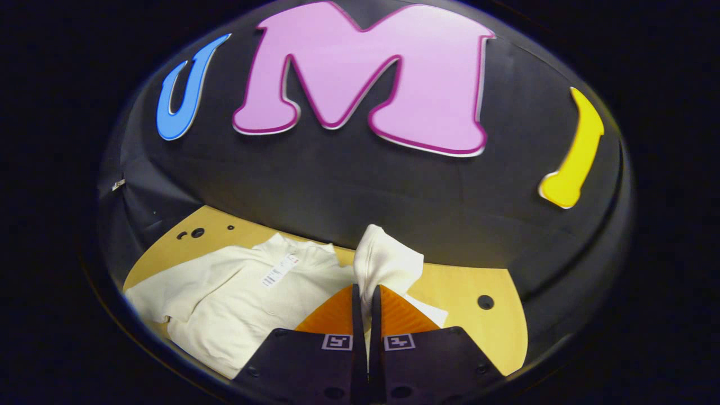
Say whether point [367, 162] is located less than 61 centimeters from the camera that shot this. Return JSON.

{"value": true}

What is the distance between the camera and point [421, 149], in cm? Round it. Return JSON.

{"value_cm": 22}

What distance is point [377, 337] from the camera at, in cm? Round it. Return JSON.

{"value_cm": 7}

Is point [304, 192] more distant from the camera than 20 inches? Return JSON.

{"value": false}

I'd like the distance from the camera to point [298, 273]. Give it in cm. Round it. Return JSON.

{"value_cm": 36}

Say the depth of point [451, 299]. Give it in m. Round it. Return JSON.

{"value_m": 0.32}

